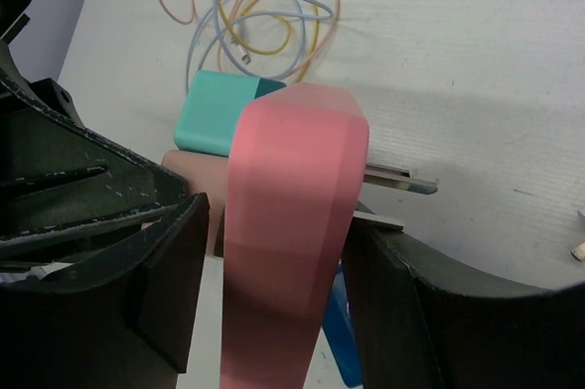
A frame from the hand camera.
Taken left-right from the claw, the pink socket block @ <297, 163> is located 0.6 centimeters right.
